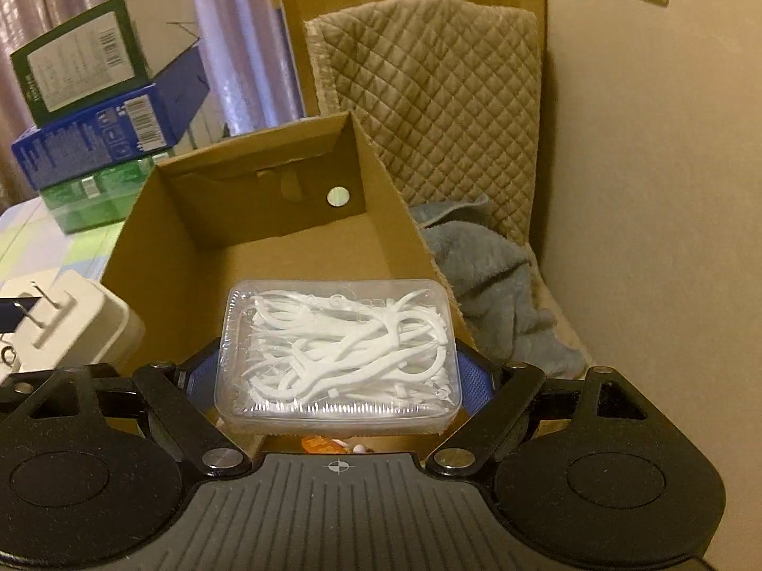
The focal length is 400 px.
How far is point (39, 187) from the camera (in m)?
0.486
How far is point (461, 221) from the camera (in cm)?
69.6
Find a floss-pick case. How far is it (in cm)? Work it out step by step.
Position in the image: (339, 349)
Endpoints: (219, 359), (457, 357)
Apparent size = sqrt((457 - 219)**2 + (359 - 357)**2) = 238 px
Real size ~ 7.3 cm
Depth = focal length * real size / apparent size = 400 * 7.3 / 238 = 12.3 cm
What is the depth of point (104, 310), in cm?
14.8
